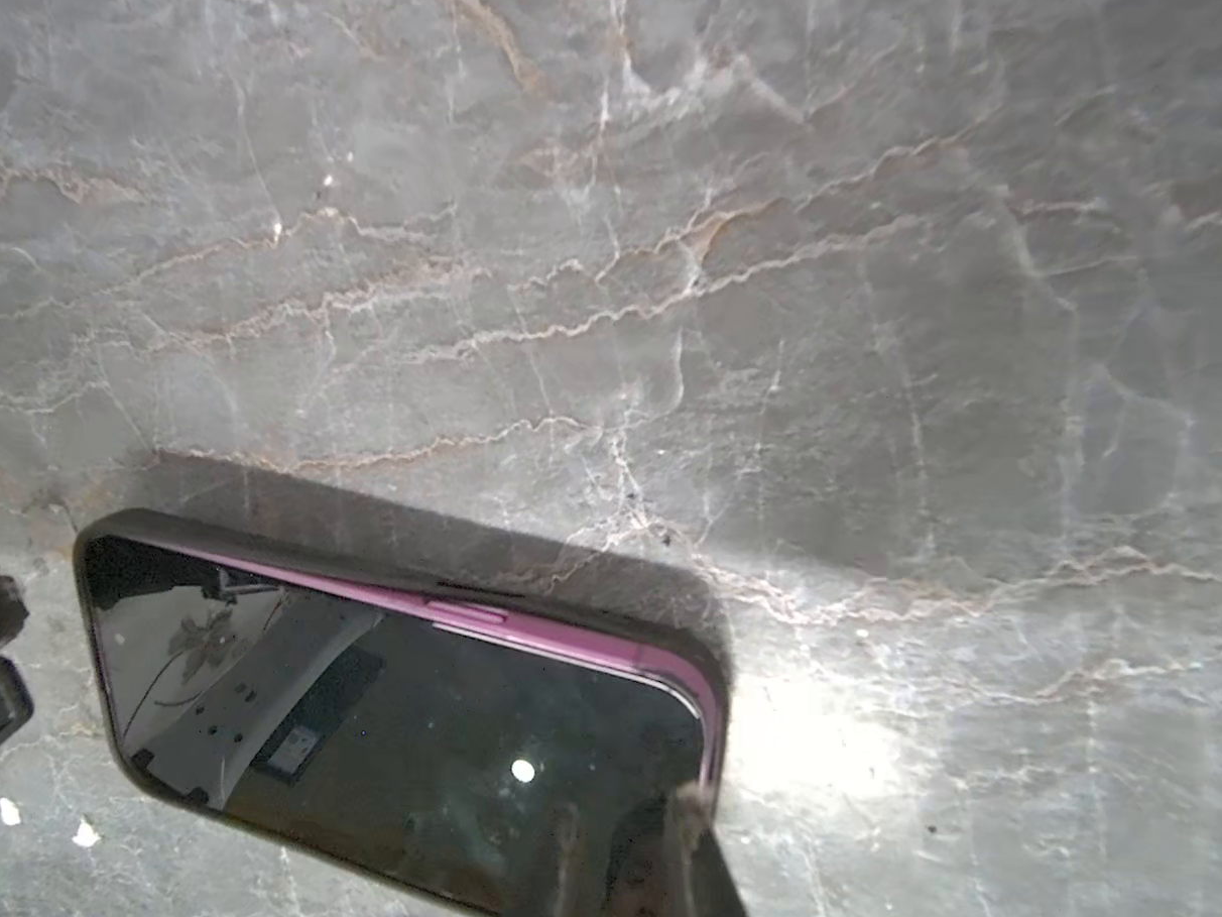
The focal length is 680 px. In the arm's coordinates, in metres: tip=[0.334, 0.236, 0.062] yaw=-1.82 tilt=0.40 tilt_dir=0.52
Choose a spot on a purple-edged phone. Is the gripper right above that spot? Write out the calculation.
Purple-edged phone: at (377, 714)
Where the gripper would land: (669, 703)
Offset right in the image ≈ -0.064 m
Offset up in the image ≈ -0.011 m
Image right, in the arm's axes = (cos(yaw), sin(yaw)) = (cos(-1.82), sin(-1.82)) = (-0.247, -0.969)
Image up, in the arm's axes = (-sin(yaw), cos(yaw)) = (0.969, -0.247)
Move = offset right × image right + offset up × image up = -0.064 × (-0.247, -0.969) + (-0.011) × (0.969, -0.247) = (0.005, 0.065) m
Goal = tip + move = (0.334, 0.236) + (0.005, 0.065) = (0.339, 0.301) m
Distance to move = √(0.005² + 0.065²) = 0.065 m
Lined up (within 0.02 m)? 0.065 ≥ 0.02, so no
